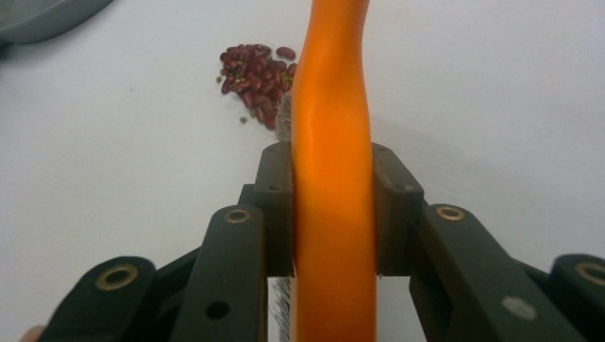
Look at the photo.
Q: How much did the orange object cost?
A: I can't tell its price from the photo.
Q: Where along the depth axis is the handle near x=331, y=177, counting from the camera in centimeters?
A: 7.3 centimetres or so.
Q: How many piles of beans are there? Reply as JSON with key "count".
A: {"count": 1}
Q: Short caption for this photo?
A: Gripper holding a brush near beans
